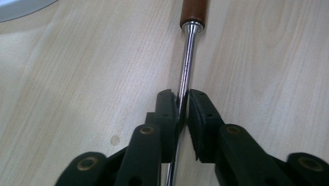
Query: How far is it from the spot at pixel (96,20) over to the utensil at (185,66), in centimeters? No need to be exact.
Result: About 8 cm apart.
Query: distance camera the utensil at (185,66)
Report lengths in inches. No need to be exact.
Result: Roughly 4 in from the viewpoint.
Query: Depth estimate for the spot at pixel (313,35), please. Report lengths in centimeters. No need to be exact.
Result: Somewhere near 13 cm.
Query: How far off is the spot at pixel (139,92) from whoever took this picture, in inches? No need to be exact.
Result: About 5 in from the camera.
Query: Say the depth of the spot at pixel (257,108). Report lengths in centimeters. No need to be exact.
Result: 11 cm from the camera.
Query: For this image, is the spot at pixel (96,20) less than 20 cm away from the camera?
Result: Yes
